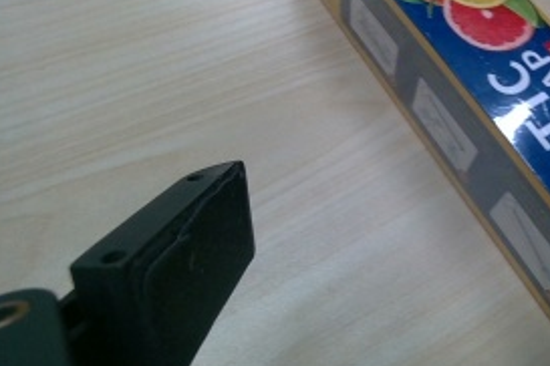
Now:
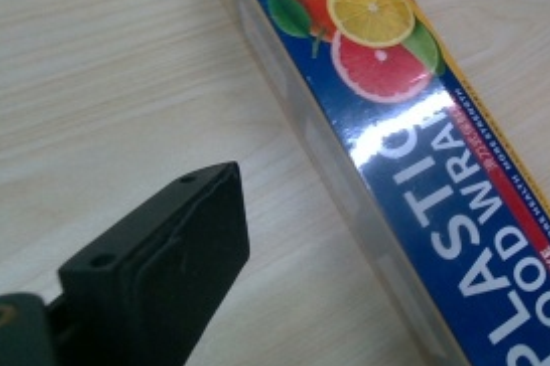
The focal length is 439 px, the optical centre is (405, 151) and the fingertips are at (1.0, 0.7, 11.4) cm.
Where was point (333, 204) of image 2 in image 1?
[438, 170]
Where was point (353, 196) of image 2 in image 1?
[469, 141]
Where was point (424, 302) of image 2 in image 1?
out of view
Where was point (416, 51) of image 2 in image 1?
[517, 9]
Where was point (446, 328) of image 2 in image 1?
out of view
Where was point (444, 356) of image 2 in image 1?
out of view
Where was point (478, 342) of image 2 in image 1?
out of view
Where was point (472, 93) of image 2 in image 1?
out of view
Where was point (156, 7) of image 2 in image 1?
[271, 13]
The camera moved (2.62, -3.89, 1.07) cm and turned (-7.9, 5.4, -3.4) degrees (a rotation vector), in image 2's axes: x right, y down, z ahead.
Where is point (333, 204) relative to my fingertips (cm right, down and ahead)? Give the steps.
Same point in image 1: (438, 170)
Lens distortion: small
Corrected for the turn = (438, 170) rotated by (7.9, -5.4, 3.4) degrees = (397, 110)
Parallax in y = 110 - 204 = -94 px
Pixels from centre = 110 - 151 = -41 px
Depth = (focal length * move down - pixels from centre * move ahead) / parallax = (439 * (-3.89) - (-41) * 1.07) / (-94) = (-1707.71 - (-43.87)) / (-94) = -1663.84 / (-94) = 17.7 cm
Right of the camera = (x - centre x) * depth / focal length = (333 - 405) * 17.7 / 439 = -2.9 cm
Down from the camera = (y - centre y) * depth / focal length = (204 - 151) * 17.7 / 439 = 2.1 cm
From the fingertips = (right, down, depth) - fingertips = (-2.9, 2.1, 17.7) - (1.0, 0.7, 11.4) = (-3.9, 1.4, 6.3) cm
Between the fingers? no
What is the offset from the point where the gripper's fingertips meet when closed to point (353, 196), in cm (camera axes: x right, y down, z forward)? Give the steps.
Same point in image 1: (469, 141)
Lens distortion: small
Corrected for the turn = (469, 141) rotated by (7.9, -5.4, 3.4) degrees = (430, 83)
Parallax in y = 83 - 196 = -113 px
Pixels from centre = 83 - 151 = -68 px
Depth = (focal length * move down - pixels from centre * move ahead) / parallax = (439 * (-3.89) - (-68) * 1.07) / (-113) = (-1707.71 - (-72.76)) / (-113) = -1634.95 / (-113) = 14.5 cm
Right of the camera = (x - centre x) * depth / focal length = (353 - 405) * 14.5 / 439 = -1.7 cm
Down from the camera = (y - centre y) * depth / focal length = (196 - 151) * 14.5 / 439 = 1.5 cm
From the fingertips = (right, down, depth) - fingertips = (-1.7, 1.5, 14.5) - (1.0, 0.7, 11.4) = (-2.7, 0.8, 3.1) cm
Between the fingers? no
